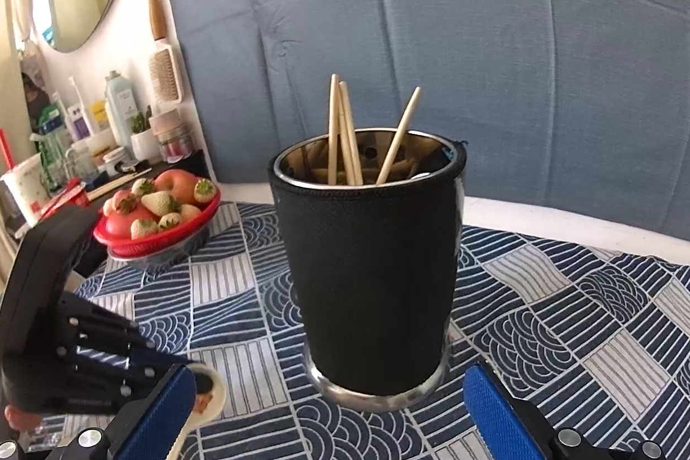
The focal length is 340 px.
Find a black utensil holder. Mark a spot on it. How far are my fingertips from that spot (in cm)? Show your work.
Where the fingertips would meet: pixel (327, 366), depth ≈ 12.9 cm
Black utensil holder: pixel (370, 254), depth ≈ 15.3 cm
Forward = object depth - fingertip depth = 15.3 - 12.9 = 2.4 cm
Right of the fingertips ≈ 1.9 cm
Down from the fingertips ≈ -4.4 cm
Distance = √(forward² + right² + down²) = √(2.4² + 1.9² + (-4.4)²) = 5.4 cm
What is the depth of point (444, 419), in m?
0.21
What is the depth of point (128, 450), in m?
0.07
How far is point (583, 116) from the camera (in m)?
0.29
